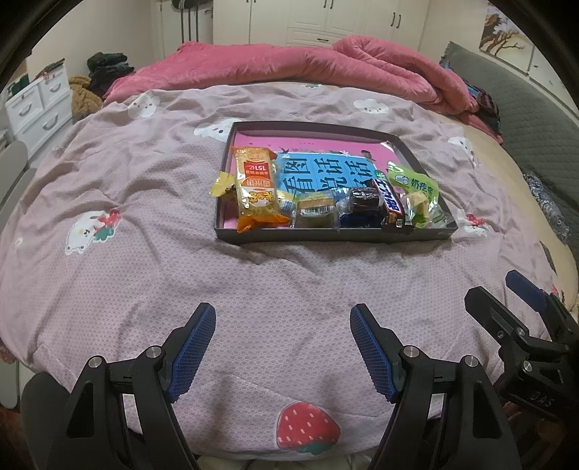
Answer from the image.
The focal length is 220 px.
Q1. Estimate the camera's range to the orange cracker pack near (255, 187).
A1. ~200 millimeters

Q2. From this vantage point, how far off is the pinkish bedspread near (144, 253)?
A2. ~201 millimeters

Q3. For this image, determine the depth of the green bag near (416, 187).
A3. ~239 millimeters

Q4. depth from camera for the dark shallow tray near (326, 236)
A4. ~220 millimeters

